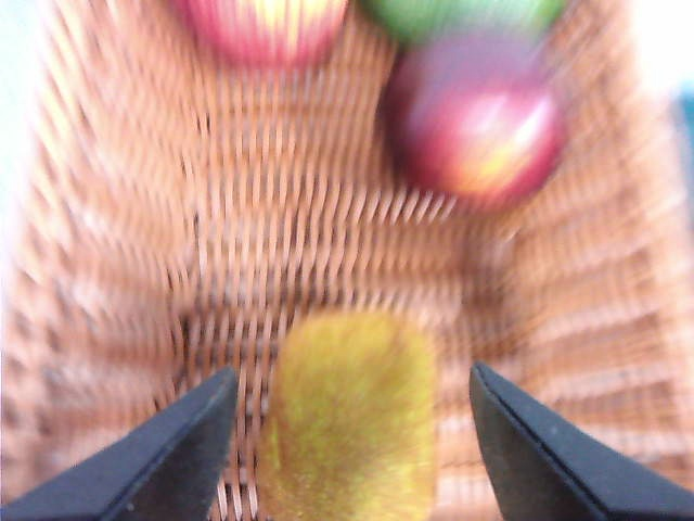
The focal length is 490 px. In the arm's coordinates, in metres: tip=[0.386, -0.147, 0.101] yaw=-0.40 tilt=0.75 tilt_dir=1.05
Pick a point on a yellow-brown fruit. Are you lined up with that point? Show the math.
Yellow-brown fruit: pixel (349, 417)
Spot straight below the gripper: (351, 389)
Gap right in the image ≈ 0.000 m
Gap up in the image ≈ -0.007 m
Image right, in the arm's axes = (cos(yaw), sin(yaw)) = (cos(-0.40), sin(-0.40)) = (0.921, -0.389)
Image up, in the arm's axes = (-sin(yaw), cos(yaw)) = (0.389, 0.921)
Move = gap right × image right + gap up × image up = 0.000 × (0.921, -0.389) + (-0.007) × (0.389, 0.921) = (-0.003, -0.006) m
New position = tip + move = (0.386, -0.147) + (-0.003, -0.006) = (0.383, -0.153) m
Distance to move = √((-0.003)² + (-0.006)²) = 0.007 m
Lined up (within 0.02 m)? 0.007 < 0.02, so yes
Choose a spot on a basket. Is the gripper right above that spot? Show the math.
Basket: pixel (131, 272)
Spot straight below the gripper: (351, 389)
Gap right in the image ≈ -0.071 m
Gap up in the image ≈ 0.039 m
Image right, in the arm's axes = (cos(yaw), sin(yaw)) = (cos(-0.40), sin(-0.40)) = (0.921, -0.389)
Image up, in the arm's axes = (-sin(yaw), cos(yaw)) = (0.389, 0.921)
Move = gap right × image right + gap up × image up = -0.071 × (0.921, -0.389) + 0.039 × (0.389, 0.921) = (-0.050, 0.064) m
New position = tip + move = (0.386, -0.147) + (-0.050, 0.064) = (0.336, -0.083) m
Distance to move = √((-0.050)² + 0.064²) = 0.081 m
Lined up (within 0.02 m)? 0.081 ≥ 0.02, so no
